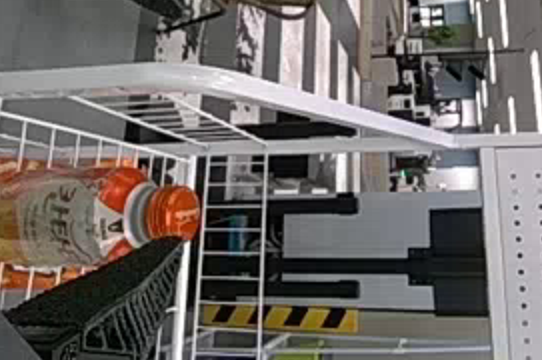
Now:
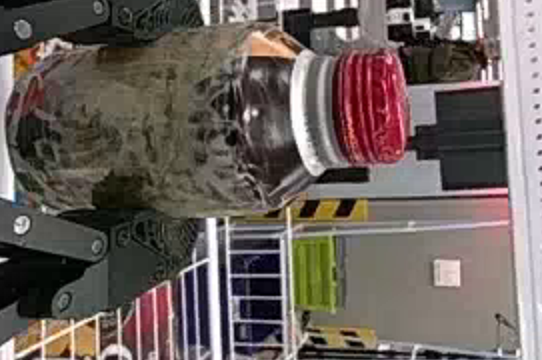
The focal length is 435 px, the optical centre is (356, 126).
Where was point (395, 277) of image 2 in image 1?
out of view
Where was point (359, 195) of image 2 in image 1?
[349, 306]
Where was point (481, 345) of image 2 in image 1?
out of view
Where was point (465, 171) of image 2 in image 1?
[457, 297]
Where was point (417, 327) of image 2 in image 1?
out of view
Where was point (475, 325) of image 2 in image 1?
out of view
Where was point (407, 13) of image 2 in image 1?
[406, 100]
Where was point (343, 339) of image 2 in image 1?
out of view
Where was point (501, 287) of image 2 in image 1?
out of view
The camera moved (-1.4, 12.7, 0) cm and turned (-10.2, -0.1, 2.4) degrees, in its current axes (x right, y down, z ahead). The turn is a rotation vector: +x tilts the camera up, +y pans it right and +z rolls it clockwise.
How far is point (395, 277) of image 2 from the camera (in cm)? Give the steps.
Same point in image 1: out of view, so can't triangulate
Depth by eye: about 208.0 cm
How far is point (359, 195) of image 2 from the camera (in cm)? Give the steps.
Same point in image 1: (349, 306)
Lens distortion: small
Corrected for the turn = (349, 306) rotated by (10.2, 0.1, -2.4) degrees = (356, 221)
Disparity in y = 221 - 195 = 26 px
Pixels from centre = 221 - 126 = 95 px
Depth = (focal length * move down - pixels from centre * move ahead) / disparity = (435 * 12.7 - 95 * 0) / 26 = (5524.5 - 0) / 26 = 5524.5 / 26 = 212.5 cm
